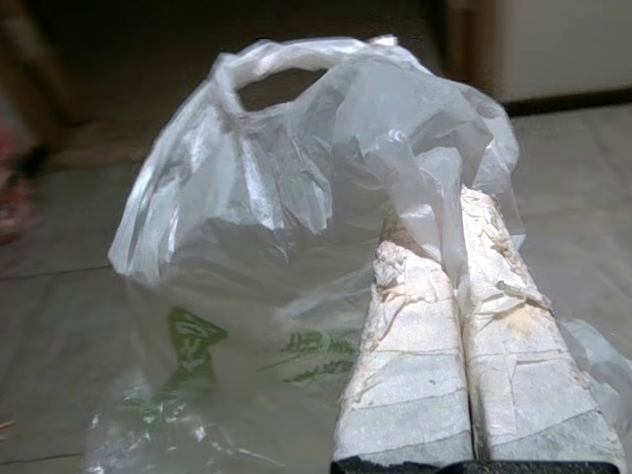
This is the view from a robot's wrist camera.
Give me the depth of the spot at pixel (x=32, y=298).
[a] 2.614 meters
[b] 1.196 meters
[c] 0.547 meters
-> [b] 1.196 meters
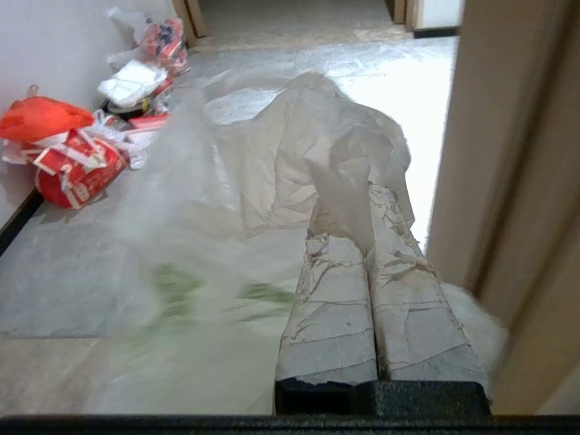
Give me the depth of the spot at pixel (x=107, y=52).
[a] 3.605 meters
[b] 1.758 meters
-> [b] 1.758 meters
